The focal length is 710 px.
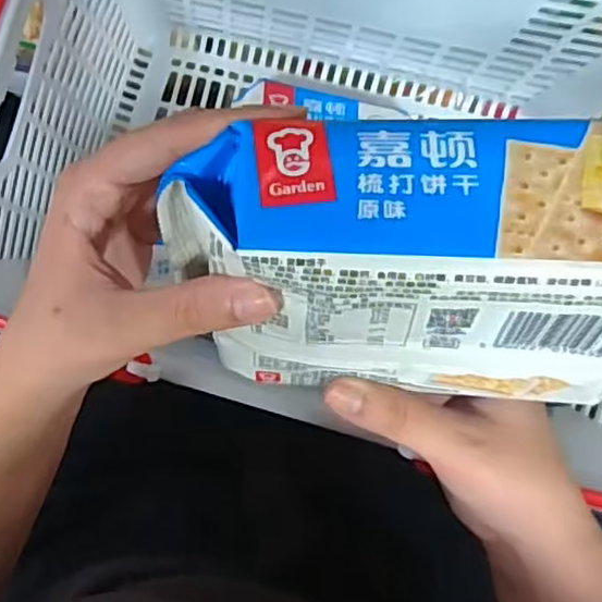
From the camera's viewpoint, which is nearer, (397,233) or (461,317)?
(397,233)

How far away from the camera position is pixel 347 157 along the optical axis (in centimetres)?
20.6

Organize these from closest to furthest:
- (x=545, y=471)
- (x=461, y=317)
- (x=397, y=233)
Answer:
(x=397, y=233) < (x=461, y=317) < (x=545, y=471)

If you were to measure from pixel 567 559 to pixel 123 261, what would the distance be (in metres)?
0.20

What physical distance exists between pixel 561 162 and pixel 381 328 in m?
0.07

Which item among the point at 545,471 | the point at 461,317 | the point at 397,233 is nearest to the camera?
the point at 397,233

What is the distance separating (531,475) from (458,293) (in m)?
0.12

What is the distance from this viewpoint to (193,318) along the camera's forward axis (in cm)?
21.6

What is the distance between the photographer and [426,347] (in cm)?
23.7

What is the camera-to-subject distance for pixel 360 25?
1.804 ft

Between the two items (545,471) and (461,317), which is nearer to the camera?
(461,317)

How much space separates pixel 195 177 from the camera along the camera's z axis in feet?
0.69

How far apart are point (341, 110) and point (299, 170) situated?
1.349 ft

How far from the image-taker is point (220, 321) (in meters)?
0.22

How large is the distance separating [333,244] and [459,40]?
40.6 centimetres

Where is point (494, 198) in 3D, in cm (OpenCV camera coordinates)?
(5.0, -2.8, 20.2)

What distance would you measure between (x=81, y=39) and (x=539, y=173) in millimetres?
405

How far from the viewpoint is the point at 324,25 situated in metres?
0.56

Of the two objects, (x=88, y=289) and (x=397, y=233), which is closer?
(x=397, y=233)

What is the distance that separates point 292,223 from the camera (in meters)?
0.20

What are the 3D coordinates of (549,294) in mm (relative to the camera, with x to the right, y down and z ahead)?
(62, -3, 201)

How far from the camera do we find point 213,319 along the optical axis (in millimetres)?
216

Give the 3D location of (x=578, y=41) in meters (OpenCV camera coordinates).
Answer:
(0.186, -0.181, 0.518)
